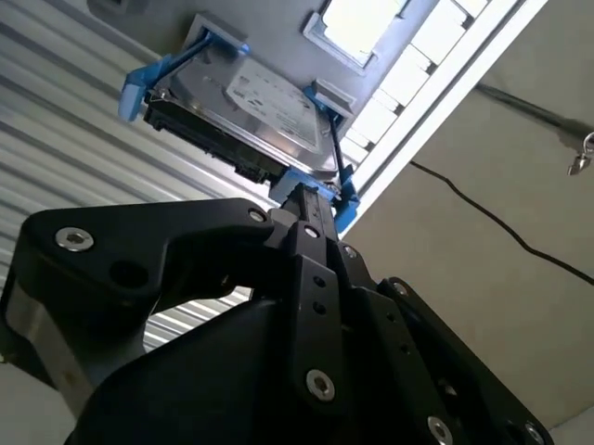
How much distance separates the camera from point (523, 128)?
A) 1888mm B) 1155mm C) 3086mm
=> B) 1155mm
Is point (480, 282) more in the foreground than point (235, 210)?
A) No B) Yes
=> A) No
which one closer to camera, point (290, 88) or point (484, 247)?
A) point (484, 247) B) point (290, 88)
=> B) point (290, 88)
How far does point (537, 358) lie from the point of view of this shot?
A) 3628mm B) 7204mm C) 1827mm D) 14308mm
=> C) 1827mm
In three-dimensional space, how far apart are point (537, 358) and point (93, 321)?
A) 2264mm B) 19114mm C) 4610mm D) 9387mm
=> A) 2264mm
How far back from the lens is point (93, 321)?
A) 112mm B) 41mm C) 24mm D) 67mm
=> D) 67mm
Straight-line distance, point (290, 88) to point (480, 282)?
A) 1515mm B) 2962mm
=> A) 1515mm
